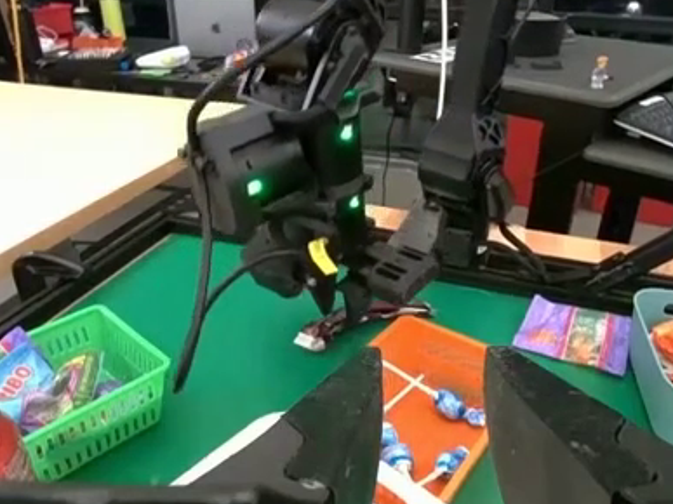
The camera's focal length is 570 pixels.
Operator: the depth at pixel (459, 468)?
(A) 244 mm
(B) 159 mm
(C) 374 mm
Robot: C
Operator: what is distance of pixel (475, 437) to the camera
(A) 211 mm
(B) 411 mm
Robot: B
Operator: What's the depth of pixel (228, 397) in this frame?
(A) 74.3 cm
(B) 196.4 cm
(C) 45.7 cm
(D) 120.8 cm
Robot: C
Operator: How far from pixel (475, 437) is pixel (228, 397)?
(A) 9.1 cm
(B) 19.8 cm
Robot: B
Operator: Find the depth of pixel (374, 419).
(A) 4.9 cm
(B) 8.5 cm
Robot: B
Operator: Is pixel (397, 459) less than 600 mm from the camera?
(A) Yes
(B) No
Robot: A
